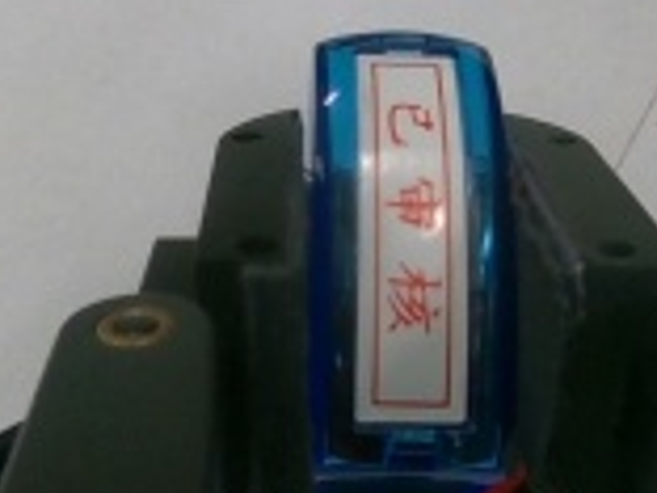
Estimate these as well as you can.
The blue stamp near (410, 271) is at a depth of 0.088 metres.
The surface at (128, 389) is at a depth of 0.070 metres.
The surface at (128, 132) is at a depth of 0.168 metres.
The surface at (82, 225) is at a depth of 0.162 metres.
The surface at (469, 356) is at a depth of 0.091 metres.
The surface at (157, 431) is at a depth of 0.066 metres.
